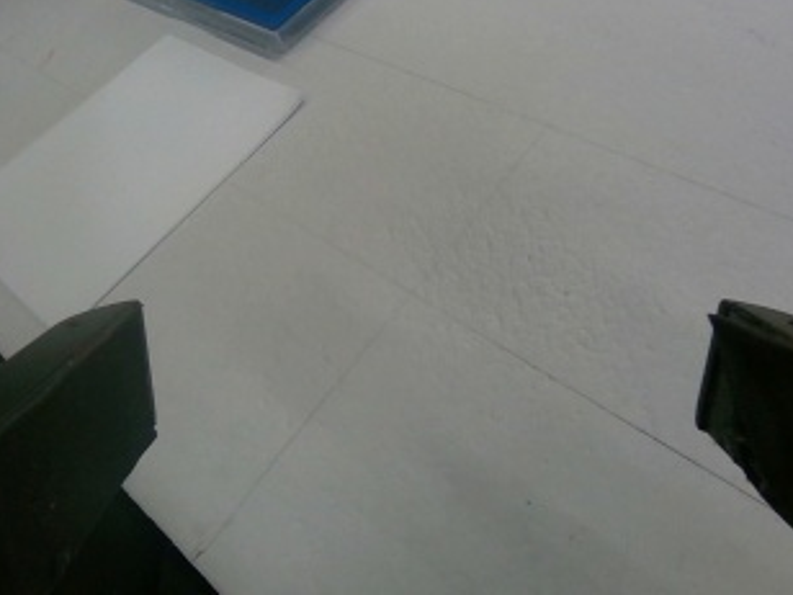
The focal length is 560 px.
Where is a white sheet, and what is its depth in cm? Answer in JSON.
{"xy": [83, 202], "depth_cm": 24.7}
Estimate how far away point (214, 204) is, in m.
0.233
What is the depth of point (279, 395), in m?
0.185
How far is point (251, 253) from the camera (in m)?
0.217
